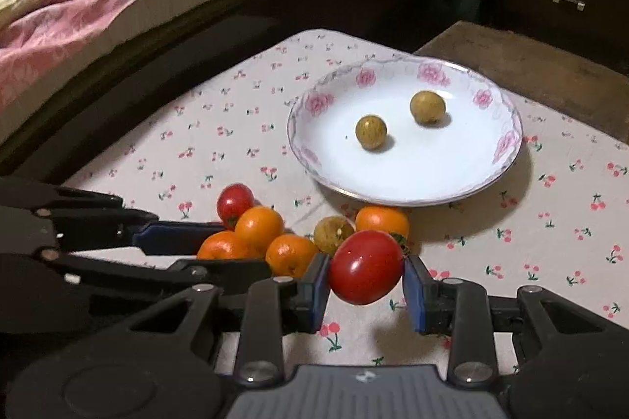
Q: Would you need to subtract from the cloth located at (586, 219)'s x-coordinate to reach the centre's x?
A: Yes
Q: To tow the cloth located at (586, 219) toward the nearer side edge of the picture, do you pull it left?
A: No
